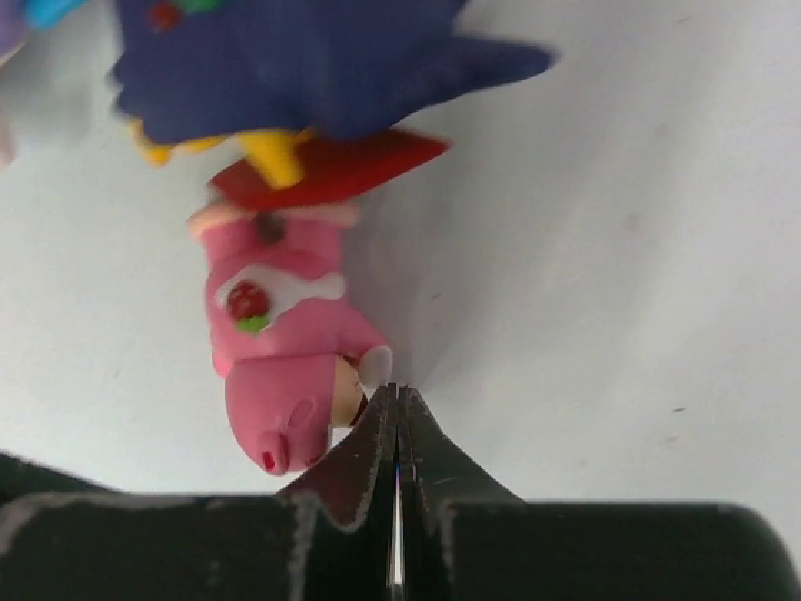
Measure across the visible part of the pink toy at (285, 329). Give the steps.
True size ≈ 3.4 cm
Edges: (214, 347), (358, 312)
Size in the image = sqrt((358 - 214)^2 + (347 - 312)^2) = 148 px
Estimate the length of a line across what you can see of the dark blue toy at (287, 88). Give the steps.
True size ≈ 5.9 cm
Edges: (122, 88), (485, 88)
Size in the image = 485 - 122 = 363 px
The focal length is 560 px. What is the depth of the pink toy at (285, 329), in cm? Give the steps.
Depth = focal length * true size / size in the image = 560 * 3.4 / 148 = 12.9 cm
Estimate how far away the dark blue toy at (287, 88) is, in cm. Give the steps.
Depth = focal length * true size / size in the image = 560 * 5.9 / 363 = 9.1 cm
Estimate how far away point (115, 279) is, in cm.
14.7
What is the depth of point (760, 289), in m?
0.14
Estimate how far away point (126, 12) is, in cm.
8.7
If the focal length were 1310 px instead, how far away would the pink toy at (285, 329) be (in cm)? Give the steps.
Depth = focal length * true size / size in the image = 1310 * 3.4 / 148 = 30.1 cm
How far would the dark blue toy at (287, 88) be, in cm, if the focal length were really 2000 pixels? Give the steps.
Depth = focal length * true size / size in the image = 2000 * 5.9 / 363 = 32.5 cm
